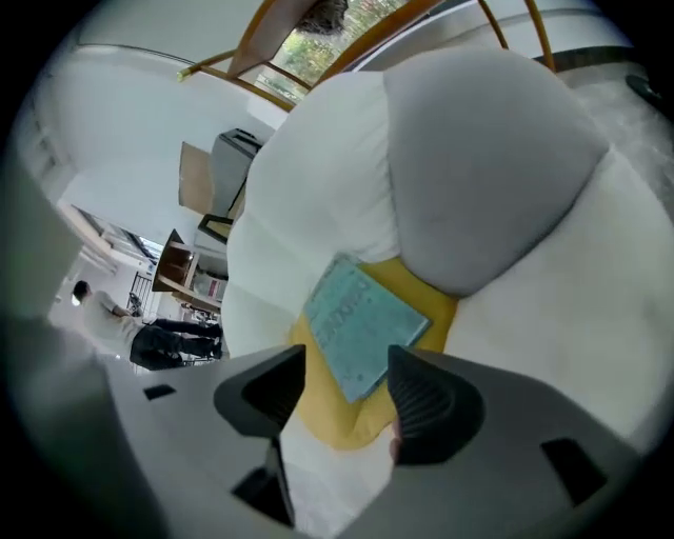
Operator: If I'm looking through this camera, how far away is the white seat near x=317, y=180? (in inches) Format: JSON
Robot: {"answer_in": 10}
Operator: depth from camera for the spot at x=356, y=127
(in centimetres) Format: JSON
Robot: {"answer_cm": 19}
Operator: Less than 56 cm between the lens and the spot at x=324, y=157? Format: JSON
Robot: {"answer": true}
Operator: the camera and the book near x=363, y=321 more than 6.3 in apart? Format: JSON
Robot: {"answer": true}
